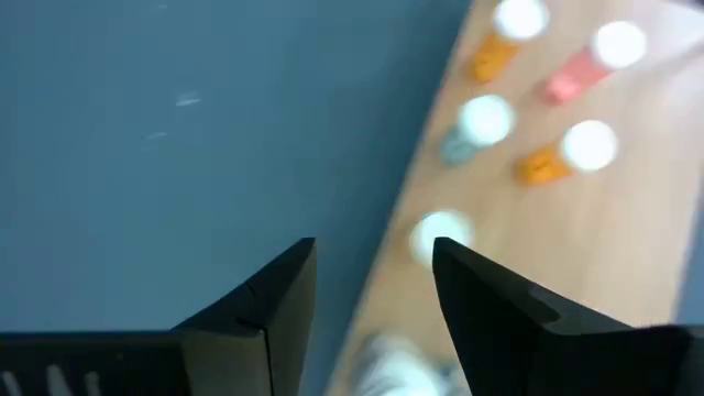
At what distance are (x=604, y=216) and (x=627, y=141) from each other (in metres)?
0.058

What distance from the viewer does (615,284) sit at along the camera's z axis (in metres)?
0.232

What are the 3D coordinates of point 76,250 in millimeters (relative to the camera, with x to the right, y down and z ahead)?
(-209, 41, 271)

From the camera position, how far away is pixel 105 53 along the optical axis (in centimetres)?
29.9

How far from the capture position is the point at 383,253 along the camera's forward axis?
0.234 meters

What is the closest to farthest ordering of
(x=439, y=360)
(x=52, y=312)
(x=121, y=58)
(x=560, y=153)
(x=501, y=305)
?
(x=501, y=305), (x=560, y=153), (x=439, y=360), (x=52, y=312), (x=121, y=58)

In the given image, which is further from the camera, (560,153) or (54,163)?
(54,163)

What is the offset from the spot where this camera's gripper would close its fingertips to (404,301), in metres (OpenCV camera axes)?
(0.024, 0.048, 0.119)

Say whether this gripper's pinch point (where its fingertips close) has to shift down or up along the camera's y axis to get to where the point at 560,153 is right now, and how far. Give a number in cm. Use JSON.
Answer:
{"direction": "up", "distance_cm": 4.2}

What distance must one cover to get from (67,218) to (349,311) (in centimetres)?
22.9

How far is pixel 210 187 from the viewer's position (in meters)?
0.282

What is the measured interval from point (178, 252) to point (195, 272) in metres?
0.020

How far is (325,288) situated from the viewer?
270 mm

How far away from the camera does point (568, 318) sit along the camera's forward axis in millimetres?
62

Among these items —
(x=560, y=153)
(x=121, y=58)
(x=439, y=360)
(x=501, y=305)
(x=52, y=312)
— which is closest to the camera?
(x=501, y=305)

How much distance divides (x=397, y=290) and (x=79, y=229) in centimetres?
24.6

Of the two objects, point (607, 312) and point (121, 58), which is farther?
point (121, 58)

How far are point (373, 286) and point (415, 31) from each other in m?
0.218

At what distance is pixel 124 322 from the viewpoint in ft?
0.861

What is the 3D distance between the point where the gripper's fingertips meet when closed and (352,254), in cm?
16.8

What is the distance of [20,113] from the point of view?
0.947ft

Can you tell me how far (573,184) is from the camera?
24.4 centimetres

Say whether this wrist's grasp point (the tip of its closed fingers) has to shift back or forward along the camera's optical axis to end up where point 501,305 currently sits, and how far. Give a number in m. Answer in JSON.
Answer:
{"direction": "back", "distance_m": 0.039}

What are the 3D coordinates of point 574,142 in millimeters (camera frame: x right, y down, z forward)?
(119, -29, 188)

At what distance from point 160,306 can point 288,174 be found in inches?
5.41

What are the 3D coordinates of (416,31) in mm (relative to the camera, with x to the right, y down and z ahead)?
(57, -142, 307)

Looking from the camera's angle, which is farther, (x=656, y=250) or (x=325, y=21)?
(x=325, y=21)
